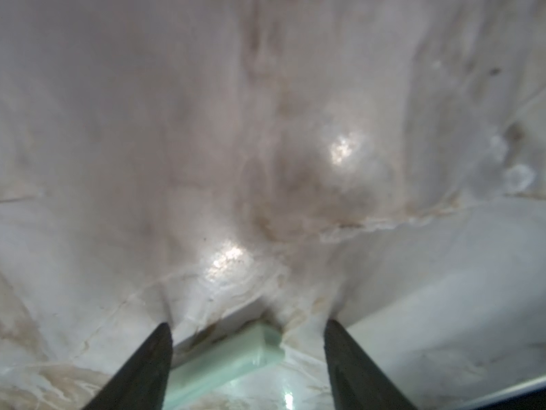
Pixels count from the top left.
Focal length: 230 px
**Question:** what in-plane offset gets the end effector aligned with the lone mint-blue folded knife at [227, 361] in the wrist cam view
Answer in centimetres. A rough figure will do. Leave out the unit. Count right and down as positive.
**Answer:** [-1, 1]

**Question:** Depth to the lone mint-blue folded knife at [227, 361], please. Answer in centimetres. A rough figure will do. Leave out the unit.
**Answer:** 10

